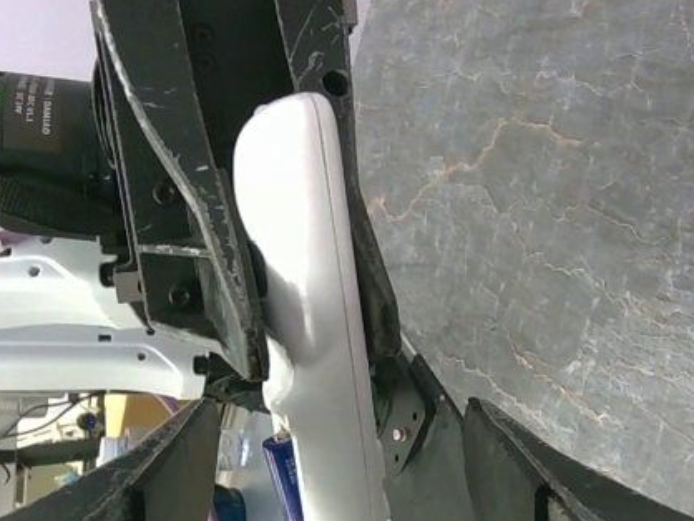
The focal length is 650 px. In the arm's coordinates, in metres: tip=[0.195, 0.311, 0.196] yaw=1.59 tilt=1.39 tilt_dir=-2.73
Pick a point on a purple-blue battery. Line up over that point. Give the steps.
Purple-blue battery: at (278, 447)
Spot straight below the gripper: (337, 410)
Gap right in the image ≈ -0.008 m
Gap up in the image ≈ -0.009 m
Image right, in the arm's axes = (cos(yaw), sin(yaw)) = (cos(1.59), sin(1.59)) = (-0.019, 1.000)
Image up, in the arm's axes = (-sin(yaw), cos(yaw)) = (-1.000, -0.019)
Move = gap right * image right + gap up * image up = -0.008 * (-0.019, 1.000) + (-0.009) * (-1.000, -0.019) = (0.009, -0.008) m
Goal = tip + move = (0.195, 0.311) + (0.009, -0.008) = (0.204, 0.303) m
Length of the move = sqrt(0.009^2 + (-0.008)^2) = 0.012 m
Lined up before the move (within 0.02 m)? 0.012 < 0.02, so yes
